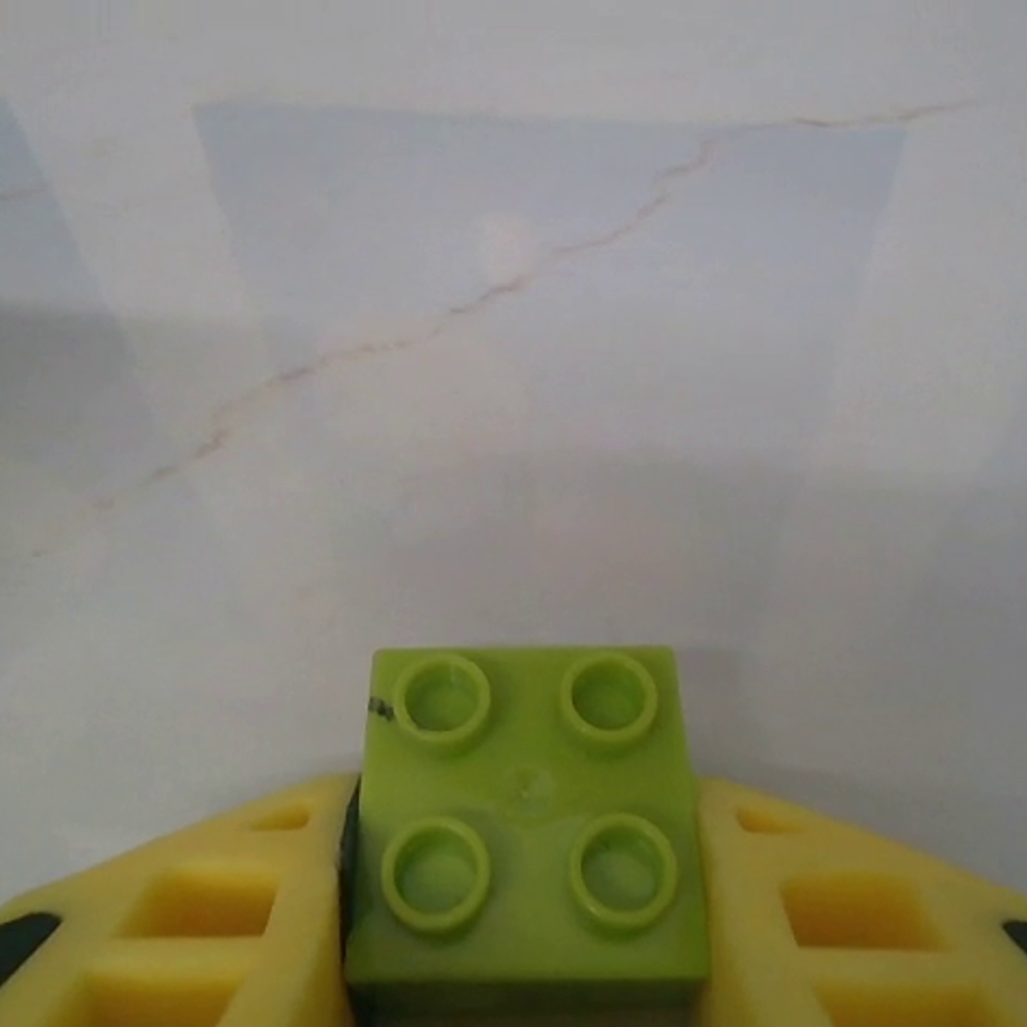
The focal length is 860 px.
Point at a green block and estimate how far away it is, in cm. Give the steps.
Pixel: (527, 858)
Edges: (360, 831), (695, 823)
Size in pixels = sqrt((695 - 360)**2 + (831 - 823)**2) = 335 px
Real size ~ 3.0 cm
Distance from the camera = focal length * real size / size in pixels = 860 * 3.0 / 335 = 7.7 cm
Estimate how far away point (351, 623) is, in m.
0.113
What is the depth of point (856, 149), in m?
0.187
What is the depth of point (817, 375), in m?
0.140
